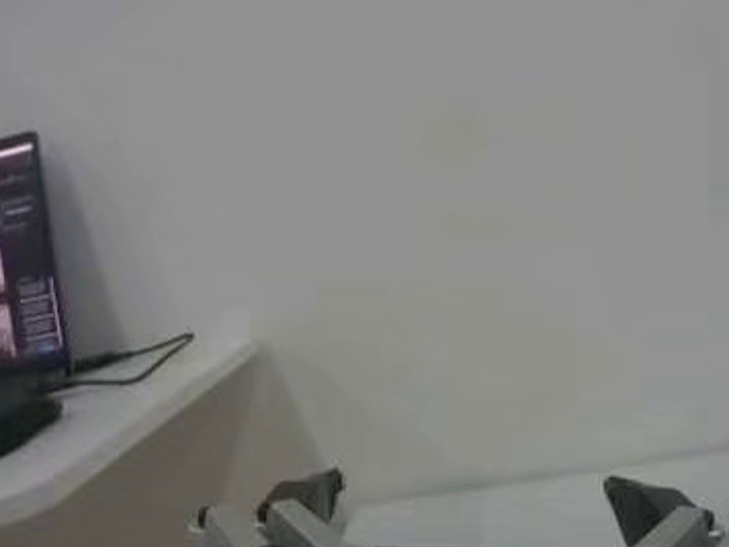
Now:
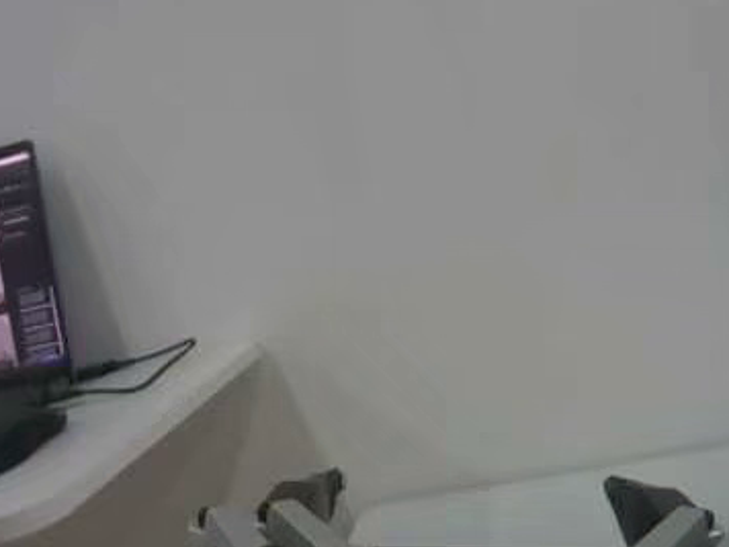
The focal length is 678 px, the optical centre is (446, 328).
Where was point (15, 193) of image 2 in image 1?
[18, 184]
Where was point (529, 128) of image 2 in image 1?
[531, 128]
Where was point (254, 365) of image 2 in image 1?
[251, 362]
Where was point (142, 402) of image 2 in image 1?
[138, 394]
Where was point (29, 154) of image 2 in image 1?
[33, 145]
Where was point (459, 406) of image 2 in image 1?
[456, 406]
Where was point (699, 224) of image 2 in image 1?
[699, 228]
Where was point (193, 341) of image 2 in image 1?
[191, 335]
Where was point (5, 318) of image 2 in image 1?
[4, 308]
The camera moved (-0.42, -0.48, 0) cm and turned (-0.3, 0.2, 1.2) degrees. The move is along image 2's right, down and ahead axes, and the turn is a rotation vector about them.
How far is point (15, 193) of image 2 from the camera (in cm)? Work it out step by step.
In image 1: (18, 184)
Lens distortion: small
Without the rotation = (18, 184) rotated by (0.3, -0.2, -1.2) degrees = (11, 189)
Disparity in x = 11 - 15 = -4 px, too small to triangulate
Depth by eye ≈ 68.1 cm
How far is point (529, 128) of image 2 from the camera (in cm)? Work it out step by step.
In image 1: (531, 128)
Lens distortion: small
Without the rotation = (531, 128) rotated by (0.3, -0.2, -1.2) degrees = (524, 123)
Disparity in x = 524 - 529 = -5 px, too small to triangulate
Depth by eye ≈ 65.0 cm
